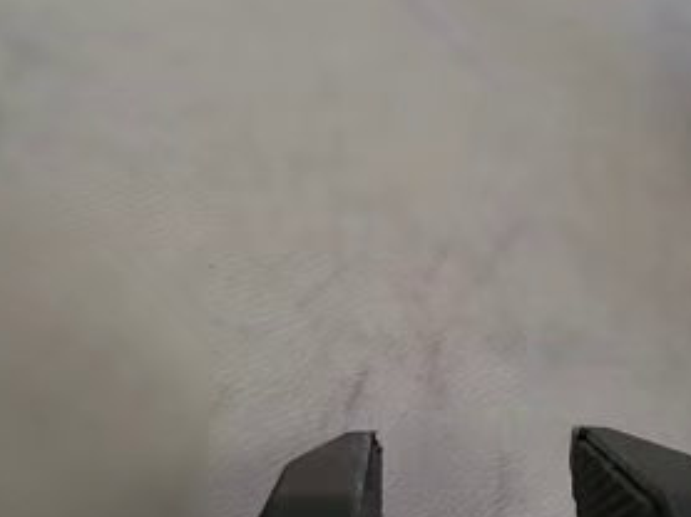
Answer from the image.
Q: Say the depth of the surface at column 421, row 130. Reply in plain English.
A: The z-distance from the camera to the surface at column 421, row 130 is 165 millimetres.
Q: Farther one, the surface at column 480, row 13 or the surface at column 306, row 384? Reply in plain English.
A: Of the surface at column 480, row 13 and the surface at column 306, row 384, the one with the larger depth is the surface at column 480, row 13.
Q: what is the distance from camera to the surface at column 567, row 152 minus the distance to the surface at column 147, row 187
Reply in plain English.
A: The difference in camera distance, the surface at column 567, row 152 minus the surface at column 147, row 187, is 48 millimetres.
